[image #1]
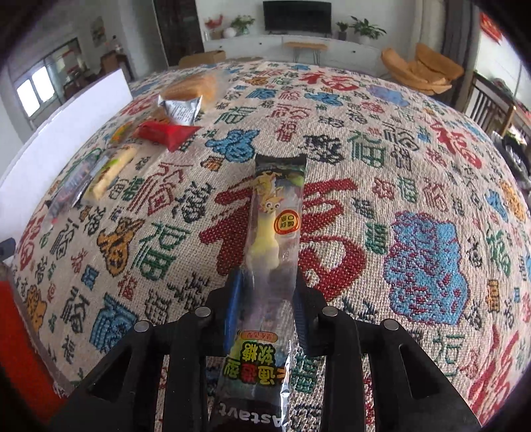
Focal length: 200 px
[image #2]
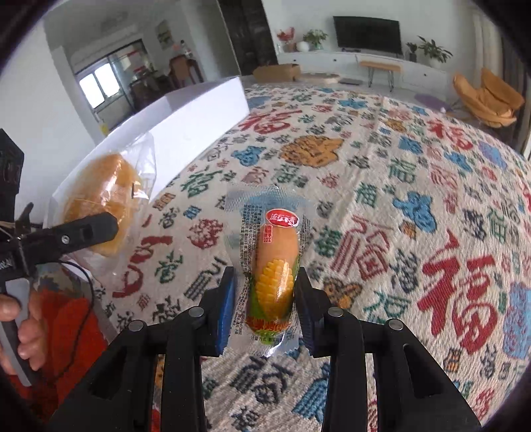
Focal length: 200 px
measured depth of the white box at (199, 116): 332 mm.
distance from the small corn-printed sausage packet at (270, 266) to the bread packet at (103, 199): 150 mm.
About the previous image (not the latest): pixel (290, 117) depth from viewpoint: 234 mm.
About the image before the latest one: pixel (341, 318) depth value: 71 mm.
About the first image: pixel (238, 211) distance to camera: 158 mm.
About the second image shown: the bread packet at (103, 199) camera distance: 135 mm.
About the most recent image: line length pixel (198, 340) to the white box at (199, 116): 369 mm.
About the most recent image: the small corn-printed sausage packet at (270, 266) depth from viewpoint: 96 mm.
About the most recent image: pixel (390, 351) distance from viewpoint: 49 mm.
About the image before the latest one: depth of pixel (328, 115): 233 mm.
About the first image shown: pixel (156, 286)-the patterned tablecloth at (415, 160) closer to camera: Pixel (156, 286).
